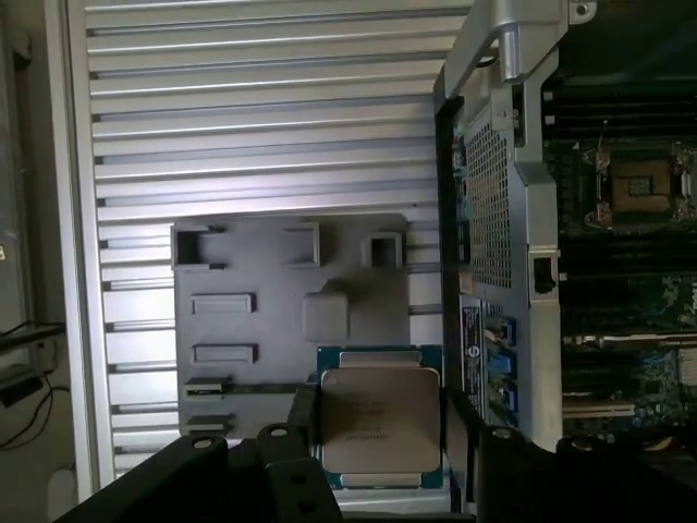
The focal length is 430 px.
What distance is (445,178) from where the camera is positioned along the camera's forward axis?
0.376 metres

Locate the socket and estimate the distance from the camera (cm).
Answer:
(643, 185), 37.7 cm

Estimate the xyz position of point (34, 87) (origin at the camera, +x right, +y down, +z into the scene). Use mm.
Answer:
(-893, -509, 1207)

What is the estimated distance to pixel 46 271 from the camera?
1206 millimetres

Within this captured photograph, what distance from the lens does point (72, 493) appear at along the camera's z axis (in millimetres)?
1223

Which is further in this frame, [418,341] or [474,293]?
[418,341]

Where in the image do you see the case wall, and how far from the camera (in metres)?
[496,163], 0.273 metres

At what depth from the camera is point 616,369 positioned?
380 mm

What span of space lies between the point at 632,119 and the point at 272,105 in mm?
324

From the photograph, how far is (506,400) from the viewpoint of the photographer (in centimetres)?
26.4

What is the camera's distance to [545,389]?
228 millimetres

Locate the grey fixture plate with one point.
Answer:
[295,317]

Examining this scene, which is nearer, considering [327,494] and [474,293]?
[327,494]

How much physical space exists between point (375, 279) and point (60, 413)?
1.283m

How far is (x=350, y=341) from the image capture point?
0.393 metres

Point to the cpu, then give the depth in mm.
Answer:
(380, 420), 138 mm

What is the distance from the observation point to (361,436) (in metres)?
0.138

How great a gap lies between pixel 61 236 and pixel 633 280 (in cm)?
52.6

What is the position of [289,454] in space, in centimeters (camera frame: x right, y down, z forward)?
(-1.3, 4.1, 9.4)

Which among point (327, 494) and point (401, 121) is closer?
point (327, 494)

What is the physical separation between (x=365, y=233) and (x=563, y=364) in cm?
21.4
